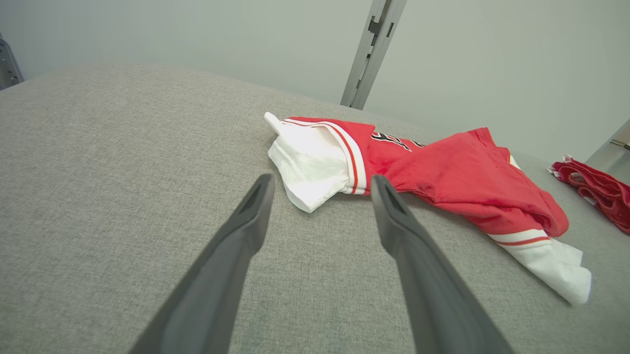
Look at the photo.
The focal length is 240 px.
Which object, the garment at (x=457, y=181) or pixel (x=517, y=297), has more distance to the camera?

That's the garment at (x=457, y=181).

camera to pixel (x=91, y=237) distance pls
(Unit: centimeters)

The depth is 16cm.

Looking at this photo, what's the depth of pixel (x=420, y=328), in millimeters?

Looks like 60mm.

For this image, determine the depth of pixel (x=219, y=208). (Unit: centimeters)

Close to 20cm.

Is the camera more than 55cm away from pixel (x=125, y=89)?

No

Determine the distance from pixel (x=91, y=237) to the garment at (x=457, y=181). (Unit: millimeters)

About 331mm apart.

